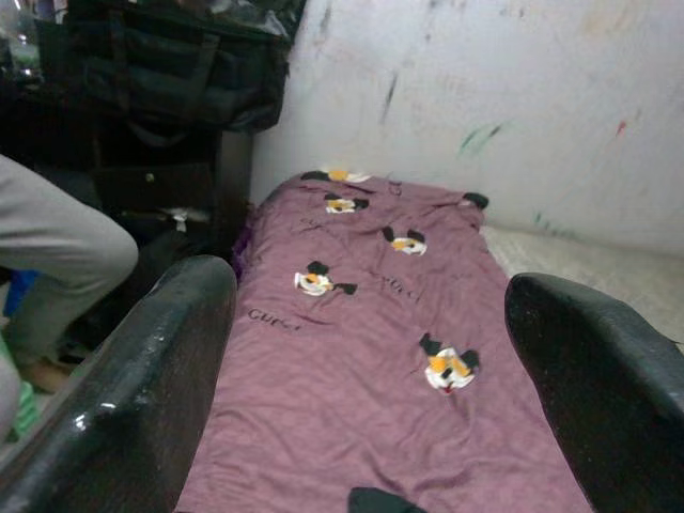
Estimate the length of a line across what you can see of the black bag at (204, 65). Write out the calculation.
True size ≈ 43.6 cm
Endpoints: (78, 65), (286, 65)
Size in pixels = 286 - 78 = 208 px
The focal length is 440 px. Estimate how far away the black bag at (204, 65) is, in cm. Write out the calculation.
Depth = focal length · true size / size in pixels = 440 · 43.6 / 208 = 92.2 cm
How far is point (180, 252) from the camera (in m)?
1.01
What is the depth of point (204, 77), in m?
0.91
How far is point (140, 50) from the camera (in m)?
0.90
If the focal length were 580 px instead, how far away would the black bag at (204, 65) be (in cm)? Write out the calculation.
Depth = focal length · true size / size in pixels = 580 · 43.6 / 208 = 121.6 cm
